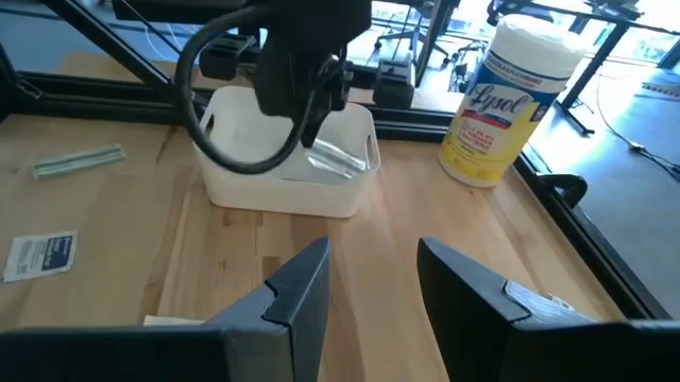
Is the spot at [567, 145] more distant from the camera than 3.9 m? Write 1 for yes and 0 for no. 0
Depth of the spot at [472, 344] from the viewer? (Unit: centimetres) 7.0
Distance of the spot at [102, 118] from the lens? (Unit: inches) 18.0
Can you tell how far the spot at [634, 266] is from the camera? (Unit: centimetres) 182.6
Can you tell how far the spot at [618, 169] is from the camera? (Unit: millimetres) 2568
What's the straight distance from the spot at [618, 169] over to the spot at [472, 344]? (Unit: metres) 3.223
